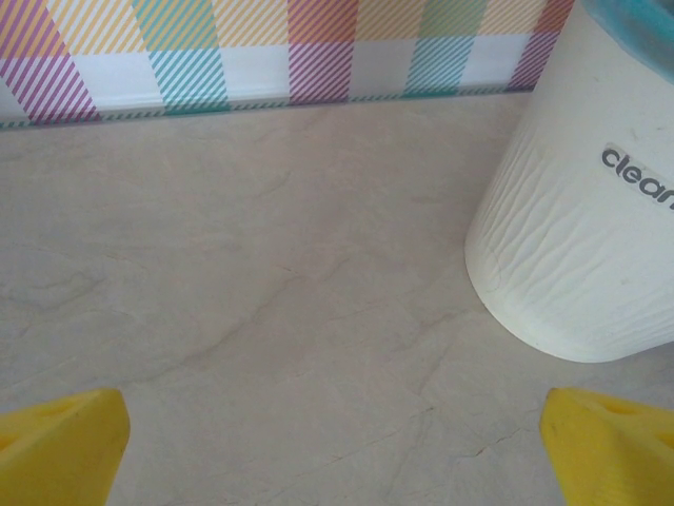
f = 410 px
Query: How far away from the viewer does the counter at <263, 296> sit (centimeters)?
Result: 42.8
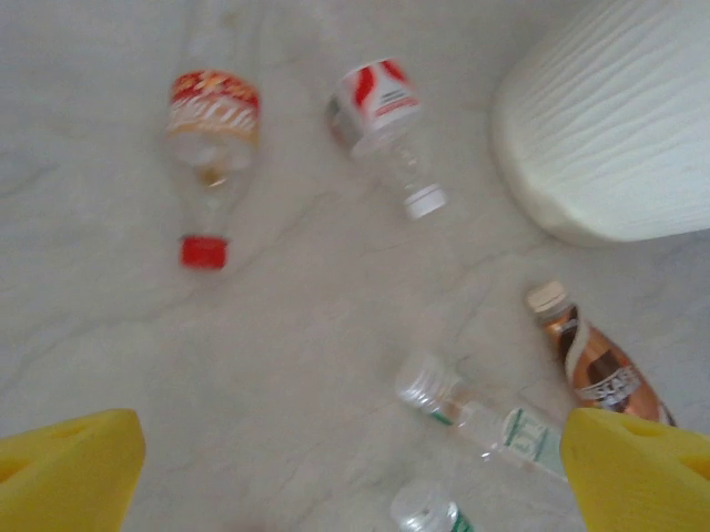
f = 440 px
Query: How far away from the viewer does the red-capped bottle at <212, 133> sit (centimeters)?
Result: 28.0
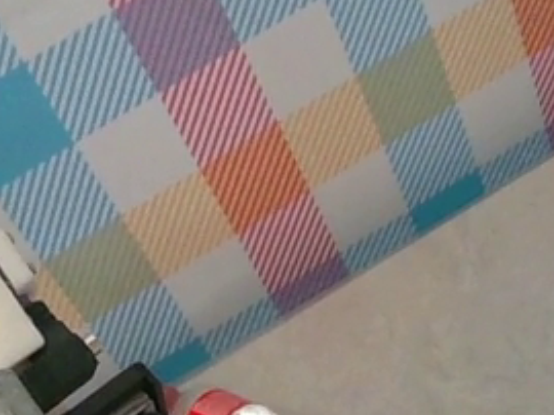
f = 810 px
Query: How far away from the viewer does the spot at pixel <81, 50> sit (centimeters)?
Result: 67.4
